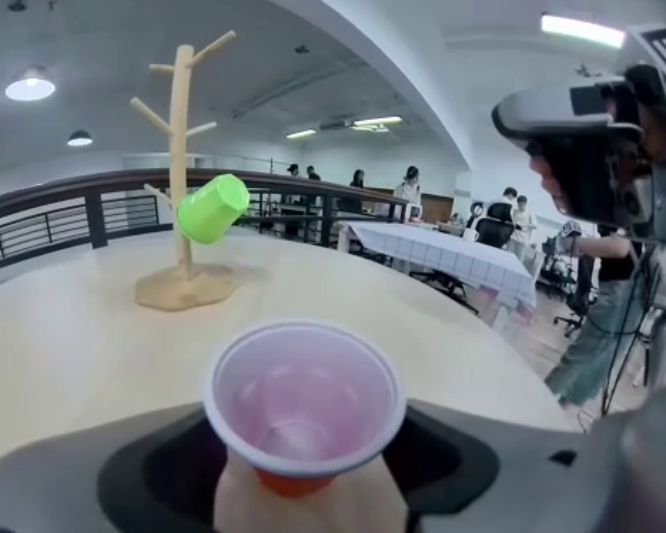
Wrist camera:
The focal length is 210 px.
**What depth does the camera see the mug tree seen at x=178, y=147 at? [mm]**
228 mm

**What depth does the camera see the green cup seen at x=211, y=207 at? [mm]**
223 mm

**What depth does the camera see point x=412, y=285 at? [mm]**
423 mm

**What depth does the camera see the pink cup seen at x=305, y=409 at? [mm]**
96 mm

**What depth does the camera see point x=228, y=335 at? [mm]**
198 mm

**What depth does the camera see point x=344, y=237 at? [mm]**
1243 mm

